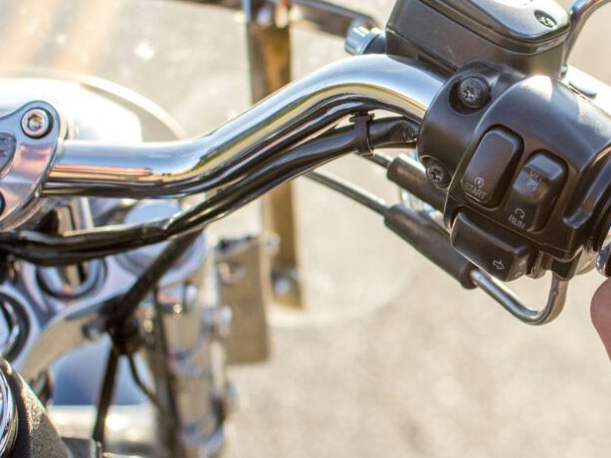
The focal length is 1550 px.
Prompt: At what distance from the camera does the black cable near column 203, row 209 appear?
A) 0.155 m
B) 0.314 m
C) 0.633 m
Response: C) 0.633 m

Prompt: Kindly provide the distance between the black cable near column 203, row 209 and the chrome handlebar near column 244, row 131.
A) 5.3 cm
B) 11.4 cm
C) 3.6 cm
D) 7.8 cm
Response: A) 5.3 cm

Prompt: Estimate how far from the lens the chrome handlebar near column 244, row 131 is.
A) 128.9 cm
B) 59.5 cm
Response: B) 59.5 cm

